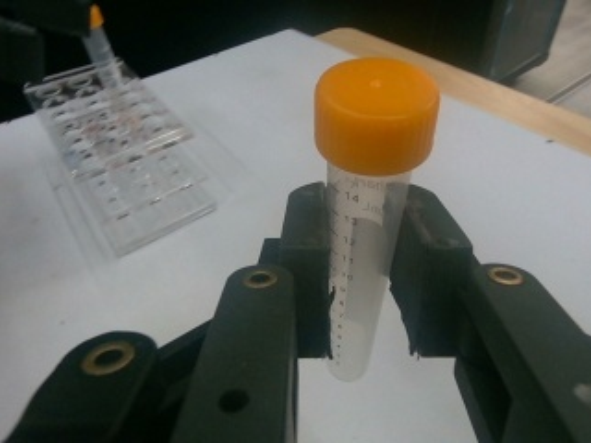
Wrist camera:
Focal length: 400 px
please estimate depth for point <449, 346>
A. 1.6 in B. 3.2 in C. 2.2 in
B
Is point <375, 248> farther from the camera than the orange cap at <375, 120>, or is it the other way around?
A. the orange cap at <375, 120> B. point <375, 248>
B
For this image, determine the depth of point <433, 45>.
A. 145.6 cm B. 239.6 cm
A
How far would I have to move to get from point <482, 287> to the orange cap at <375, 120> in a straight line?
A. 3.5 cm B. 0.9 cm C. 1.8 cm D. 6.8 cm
A
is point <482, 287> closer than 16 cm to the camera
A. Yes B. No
A
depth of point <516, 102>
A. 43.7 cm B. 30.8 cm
A
